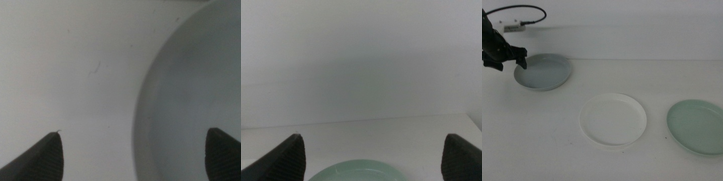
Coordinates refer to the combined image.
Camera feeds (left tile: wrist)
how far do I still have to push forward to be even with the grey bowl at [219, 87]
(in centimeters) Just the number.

4.9

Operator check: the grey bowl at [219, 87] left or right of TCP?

right

